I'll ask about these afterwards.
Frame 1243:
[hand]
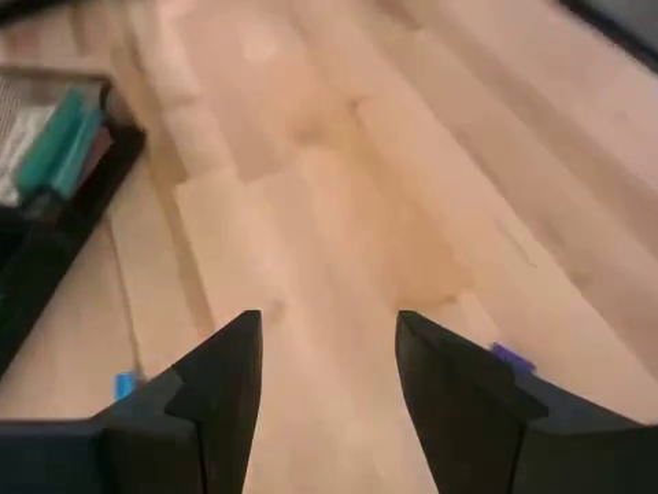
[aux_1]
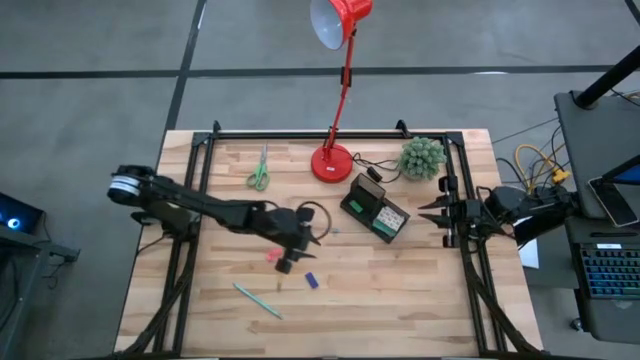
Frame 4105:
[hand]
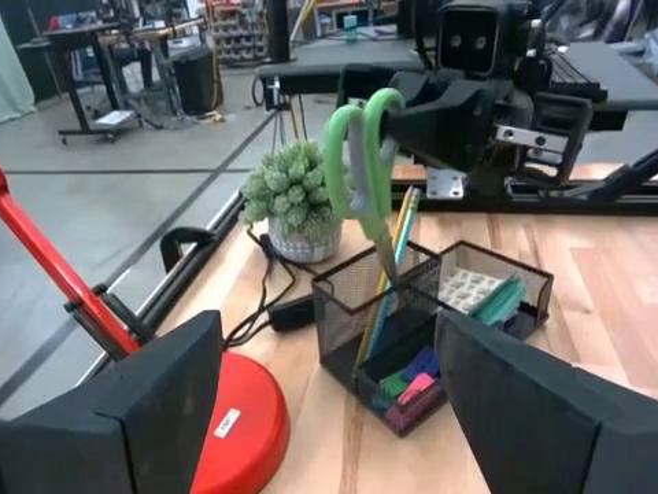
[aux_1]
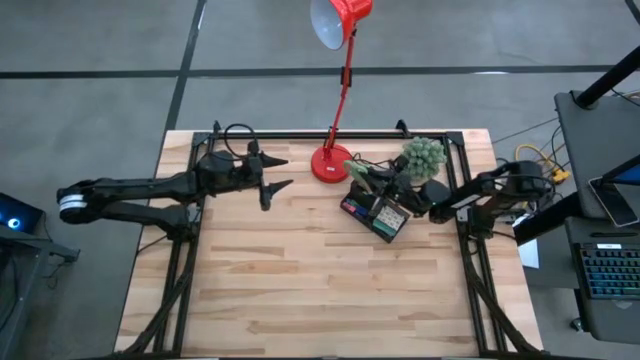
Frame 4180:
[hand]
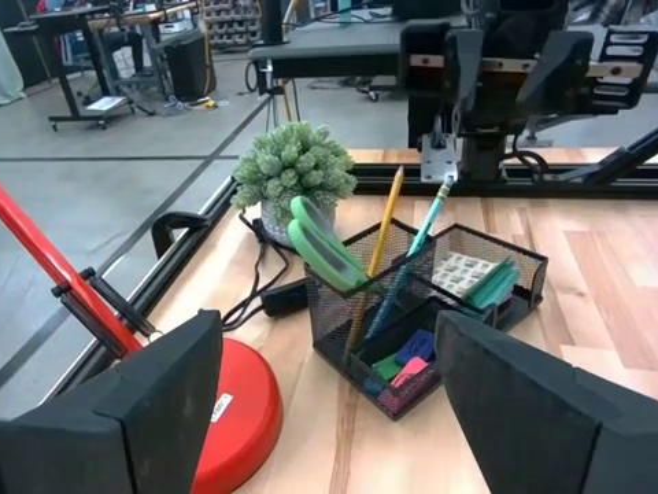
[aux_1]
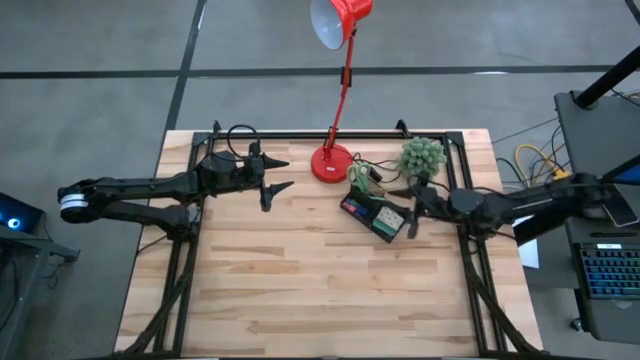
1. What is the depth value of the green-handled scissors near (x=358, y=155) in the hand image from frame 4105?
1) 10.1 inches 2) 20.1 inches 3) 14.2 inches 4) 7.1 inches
1)
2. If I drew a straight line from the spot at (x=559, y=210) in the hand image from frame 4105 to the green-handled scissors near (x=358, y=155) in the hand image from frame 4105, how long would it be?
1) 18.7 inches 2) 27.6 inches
1)
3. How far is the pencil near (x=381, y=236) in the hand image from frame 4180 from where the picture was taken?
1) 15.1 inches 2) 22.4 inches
1)
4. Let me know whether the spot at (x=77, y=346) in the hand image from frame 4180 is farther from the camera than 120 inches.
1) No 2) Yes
1)
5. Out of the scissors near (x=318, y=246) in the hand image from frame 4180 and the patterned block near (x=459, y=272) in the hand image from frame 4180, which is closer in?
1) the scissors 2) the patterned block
1)
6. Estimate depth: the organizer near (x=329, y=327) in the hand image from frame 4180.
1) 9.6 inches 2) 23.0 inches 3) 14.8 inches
3)
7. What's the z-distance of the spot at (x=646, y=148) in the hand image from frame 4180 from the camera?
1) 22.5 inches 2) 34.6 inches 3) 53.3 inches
1)
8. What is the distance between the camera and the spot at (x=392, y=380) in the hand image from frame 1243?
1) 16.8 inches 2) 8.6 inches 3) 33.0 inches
2)
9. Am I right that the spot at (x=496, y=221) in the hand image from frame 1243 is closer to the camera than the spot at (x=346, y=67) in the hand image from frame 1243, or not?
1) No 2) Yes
2)
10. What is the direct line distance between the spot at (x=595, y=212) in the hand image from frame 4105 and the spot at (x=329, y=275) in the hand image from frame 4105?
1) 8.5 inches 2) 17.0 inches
2)
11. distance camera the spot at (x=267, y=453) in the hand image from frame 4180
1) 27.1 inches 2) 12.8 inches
2)
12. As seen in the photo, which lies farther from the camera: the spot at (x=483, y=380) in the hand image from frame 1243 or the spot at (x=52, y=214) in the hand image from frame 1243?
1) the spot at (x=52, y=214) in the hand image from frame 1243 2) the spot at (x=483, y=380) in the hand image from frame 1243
1)
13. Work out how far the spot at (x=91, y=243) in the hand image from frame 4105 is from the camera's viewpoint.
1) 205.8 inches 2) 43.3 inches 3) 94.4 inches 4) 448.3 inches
3)
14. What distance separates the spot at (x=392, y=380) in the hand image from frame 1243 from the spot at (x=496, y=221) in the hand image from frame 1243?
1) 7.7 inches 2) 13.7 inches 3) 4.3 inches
3)
